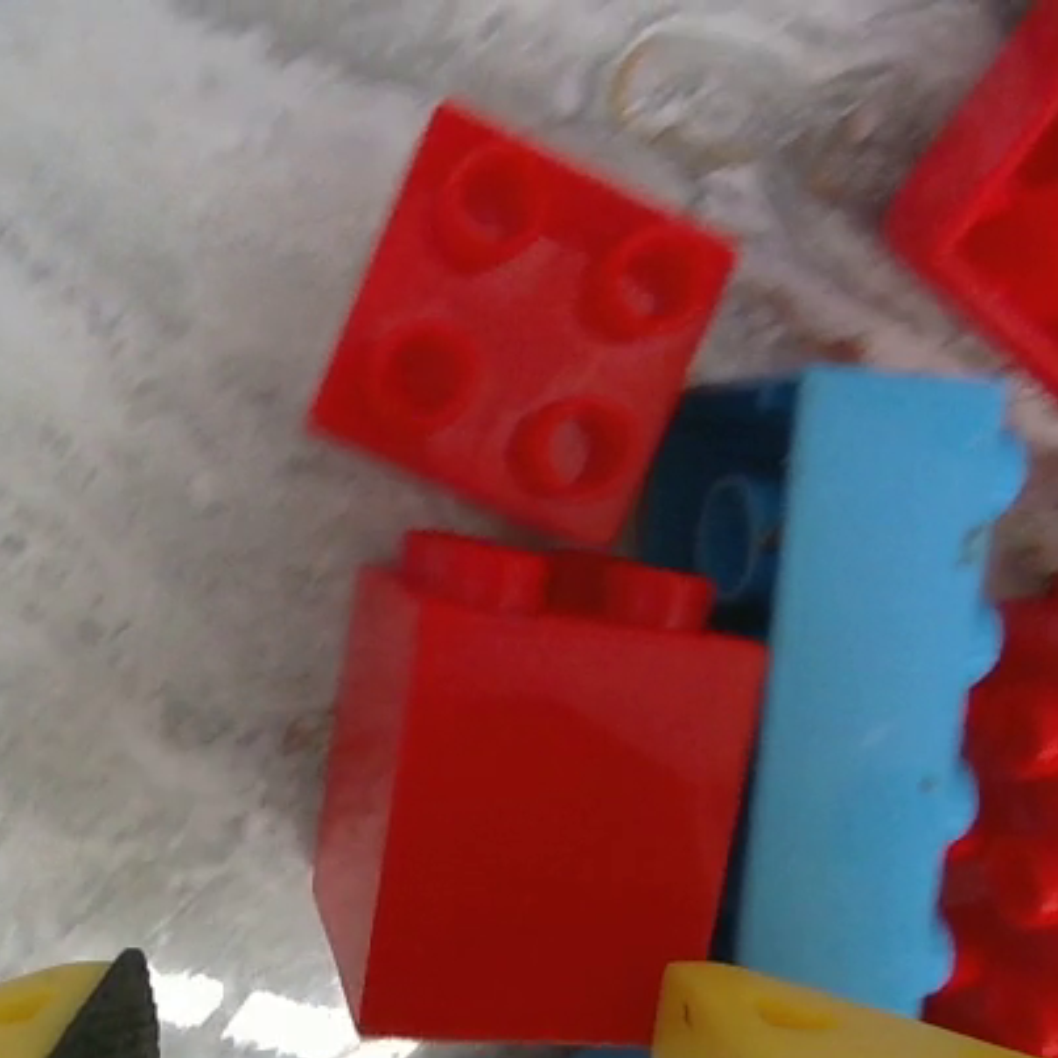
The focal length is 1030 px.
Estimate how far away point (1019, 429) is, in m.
0.12
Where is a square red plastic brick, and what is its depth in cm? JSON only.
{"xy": [1056, 211], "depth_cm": 9.3}
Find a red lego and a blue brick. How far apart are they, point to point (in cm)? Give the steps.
Red lego: at (531, 316), depth ≈ 9.4 cm
Blue brick: at (833, 497), depth ≈ 8.7 cm
Offset across the image ≈ 3.0 cm
Depth offset = 9.4 - 8.7 = 0.7 cm
Total distance = √(offset across the image² + depth offset²) = √(3.0² + 0.7²) = 3.1 cm
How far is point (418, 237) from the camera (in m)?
0.09
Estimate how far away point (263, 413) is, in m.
0.11
